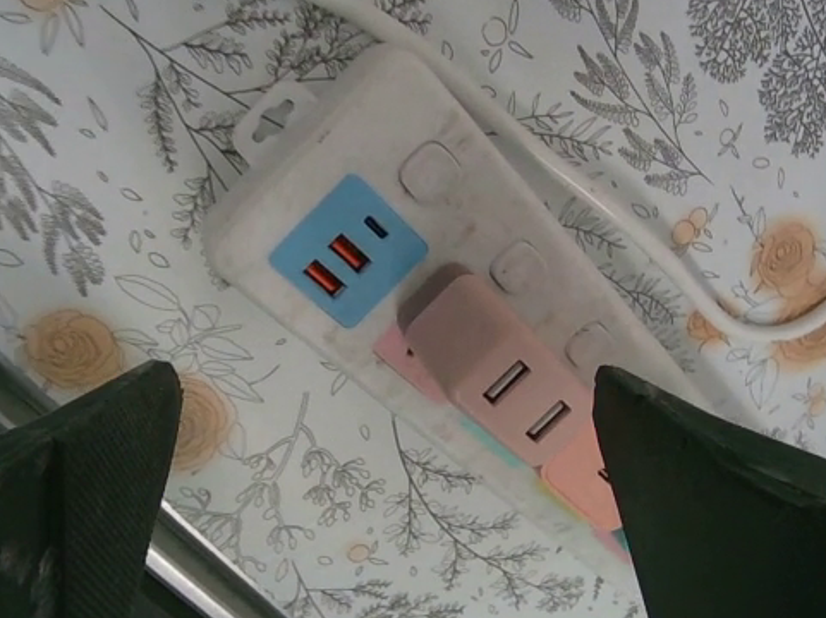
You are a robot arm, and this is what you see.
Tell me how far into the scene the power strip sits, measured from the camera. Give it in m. 0.18 m.
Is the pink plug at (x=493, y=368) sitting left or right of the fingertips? Right.
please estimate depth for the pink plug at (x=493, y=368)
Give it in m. 0.16 m.
